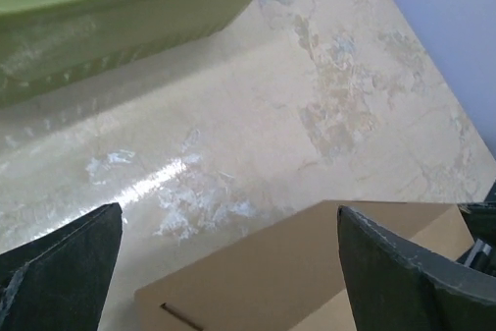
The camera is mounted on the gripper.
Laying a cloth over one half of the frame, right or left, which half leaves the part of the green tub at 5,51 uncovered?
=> right
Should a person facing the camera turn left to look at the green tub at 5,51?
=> no
